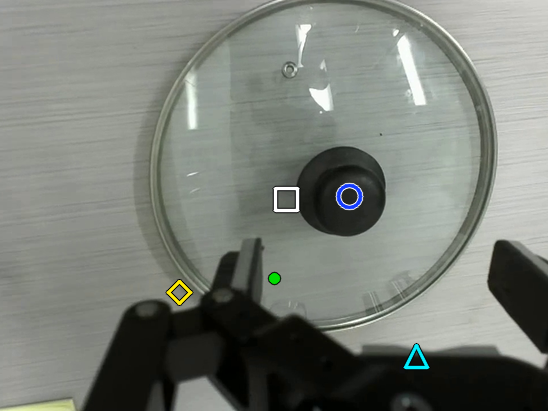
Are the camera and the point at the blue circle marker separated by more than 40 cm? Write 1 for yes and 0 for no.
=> 0
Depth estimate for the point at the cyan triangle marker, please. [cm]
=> 9.4
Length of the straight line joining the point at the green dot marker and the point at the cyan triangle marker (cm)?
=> 24.1
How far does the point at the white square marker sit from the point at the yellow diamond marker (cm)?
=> 11.1
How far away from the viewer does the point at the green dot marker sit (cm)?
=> 33.2
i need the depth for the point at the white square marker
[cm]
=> 31.3
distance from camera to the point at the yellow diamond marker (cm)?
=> 33.0
